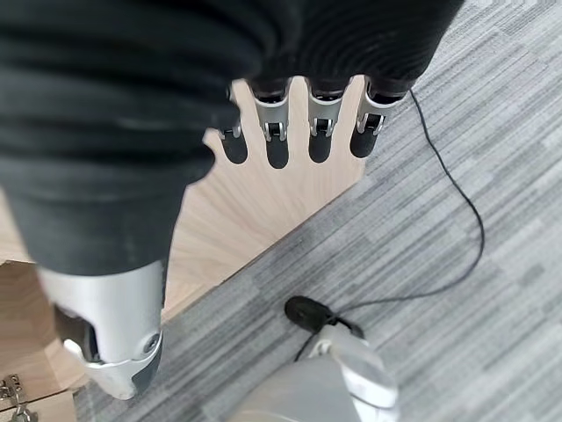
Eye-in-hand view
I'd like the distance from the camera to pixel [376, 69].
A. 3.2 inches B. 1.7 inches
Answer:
A. 3.2 inches
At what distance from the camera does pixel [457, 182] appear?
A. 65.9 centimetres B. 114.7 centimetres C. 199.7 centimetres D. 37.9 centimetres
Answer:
A. 65.9 centimetres
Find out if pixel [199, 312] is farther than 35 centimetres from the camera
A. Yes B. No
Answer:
A. Yes
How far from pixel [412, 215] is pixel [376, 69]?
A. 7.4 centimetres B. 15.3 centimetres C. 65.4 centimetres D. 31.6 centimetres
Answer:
C. 65.4 centimetres
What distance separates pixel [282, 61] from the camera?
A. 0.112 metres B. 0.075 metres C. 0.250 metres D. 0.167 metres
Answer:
B. 0.075 metres
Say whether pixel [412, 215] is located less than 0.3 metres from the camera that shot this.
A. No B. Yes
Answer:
A. No
